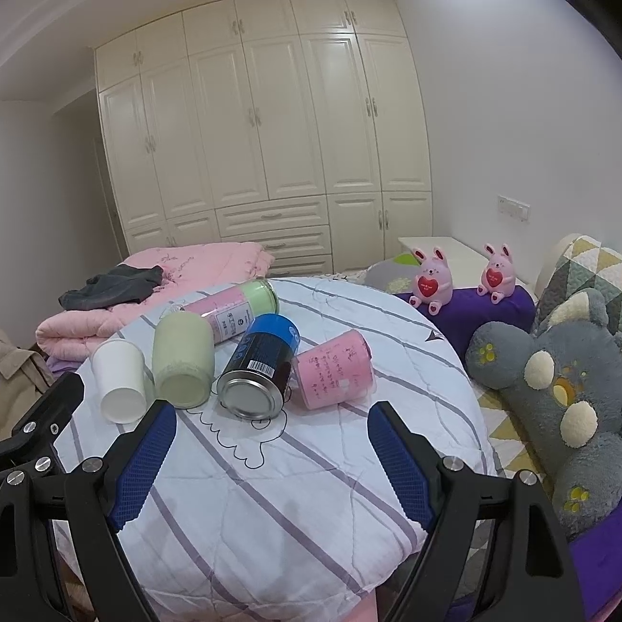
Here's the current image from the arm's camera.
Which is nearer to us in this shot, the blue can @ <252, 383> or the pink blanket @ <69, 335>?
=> blue can
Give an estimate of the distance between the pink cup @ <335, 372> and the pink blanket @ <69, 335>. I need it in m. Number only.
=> 1.176
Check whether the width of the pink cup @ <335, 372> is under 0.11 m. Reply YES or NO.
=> YES
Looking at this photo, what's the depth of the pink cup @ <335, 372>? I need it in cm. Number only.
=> 25.1
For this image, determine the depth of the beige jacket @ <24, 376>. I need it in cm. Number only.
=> 67.9
